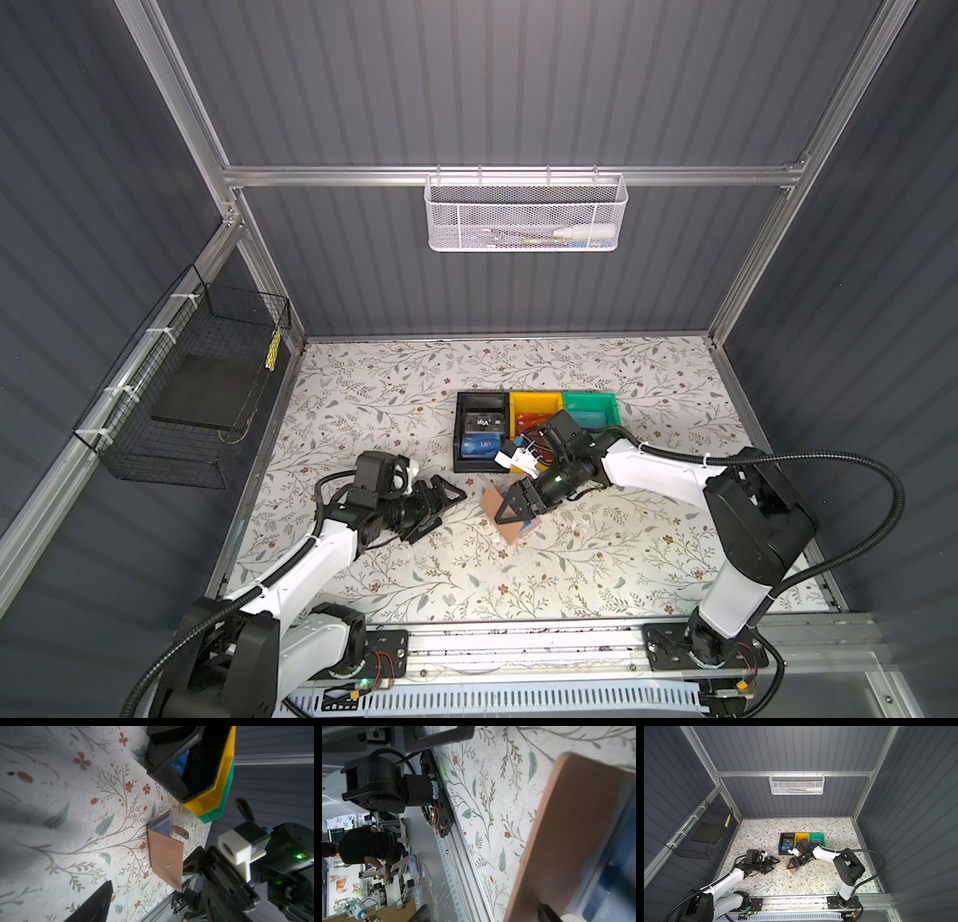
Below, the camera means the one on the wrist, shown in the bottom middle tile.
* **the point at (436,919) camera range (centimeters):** 45.9
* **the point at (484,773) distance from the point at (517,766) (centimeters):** 6.1
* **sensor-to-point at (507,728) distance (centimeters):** 17.3
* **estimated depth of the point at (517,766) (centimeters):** 16.6
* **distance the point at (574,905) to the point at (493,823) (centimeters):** 11.9
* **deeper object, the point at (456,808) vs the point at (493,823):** point at (456,808)
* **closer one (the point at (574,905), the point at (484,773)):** point at (574,905)
